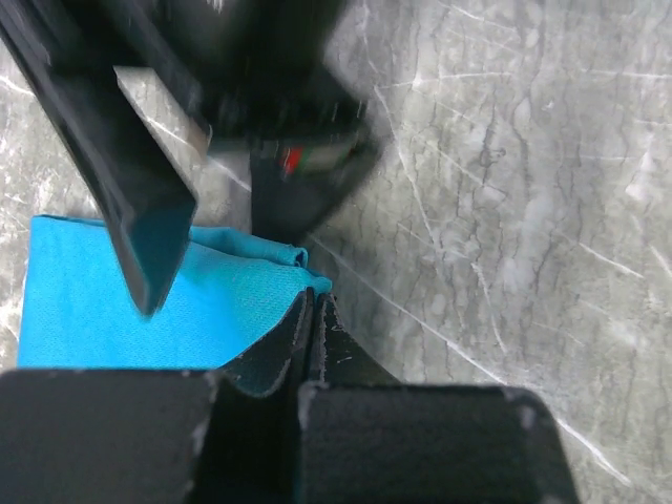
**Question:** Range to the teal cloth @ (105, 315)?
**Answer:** 8.4 inches.

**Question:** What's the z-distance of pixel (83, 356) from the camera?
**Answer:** Depth: 8.5 inches.

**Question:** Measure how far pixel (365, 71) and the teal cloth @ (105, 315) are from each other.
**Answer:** Roughly 7.4 inches.

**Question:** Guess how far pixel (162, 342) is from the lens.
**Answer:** Depth: 8.0 inches.

